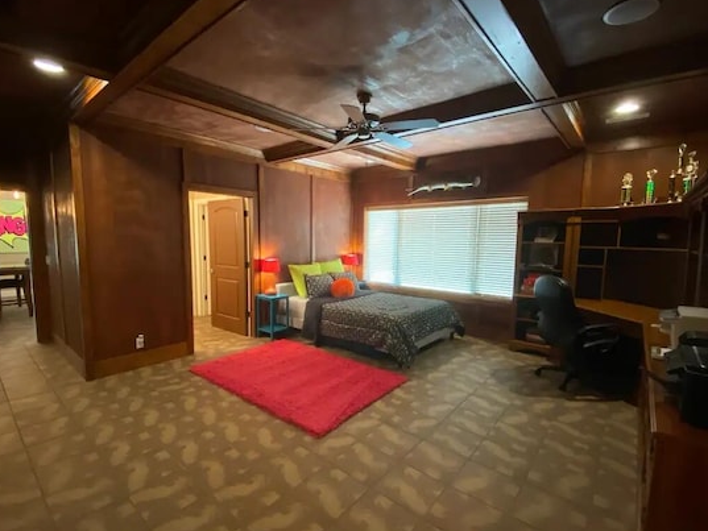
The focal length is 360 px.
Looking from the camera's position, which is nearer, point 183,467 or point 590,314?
point 183,467

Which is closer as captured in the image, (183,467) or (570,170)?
(183,467)

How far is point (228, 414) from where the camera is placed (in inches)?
112

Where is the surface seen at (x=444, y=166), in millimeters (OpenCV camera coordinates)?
(1335, -1471, 5537)

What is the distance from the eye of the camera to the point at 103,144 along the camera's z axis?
345 cm

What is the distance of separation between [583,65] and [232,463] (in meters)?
3.66

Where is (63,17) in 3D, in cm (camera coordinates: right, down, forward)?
(-170, -144, 201)

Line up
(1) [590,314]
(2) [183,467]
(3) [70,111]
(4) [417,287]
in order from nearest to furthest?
1. (2) [183,467]
2. (3) [70,111]
3. (1) [590,314]
4. (4) [417,287]

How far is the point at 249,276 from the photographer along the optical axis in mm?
5122

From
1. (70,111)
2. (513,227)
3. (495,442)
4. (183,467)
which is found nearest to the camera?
(183,467)

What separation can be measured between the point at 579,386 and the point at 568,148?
2.72 m

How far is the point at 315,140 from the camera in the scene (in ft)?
13.3

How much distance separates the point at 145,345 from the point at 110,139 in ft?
7.28

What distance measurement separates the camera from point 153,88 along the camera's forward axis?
260 centimetres

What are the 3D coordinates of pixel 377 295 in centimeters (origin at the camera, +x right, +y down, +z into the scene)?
(33, 46, 537)

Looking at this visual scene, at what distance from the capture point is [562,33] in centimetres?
233

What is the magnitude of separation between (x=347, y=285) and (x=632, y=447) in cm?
344

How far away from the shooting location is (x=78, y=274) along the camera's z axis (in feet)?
11.1

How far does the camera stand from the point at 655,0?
201cm

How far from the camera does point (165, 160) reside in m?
3.95

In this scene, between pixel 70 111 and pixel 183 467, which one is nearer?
pixel 183 467

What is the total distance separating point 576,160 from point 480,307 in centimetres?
220

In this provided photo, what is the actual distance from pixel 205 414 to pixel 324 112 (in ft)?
9.66
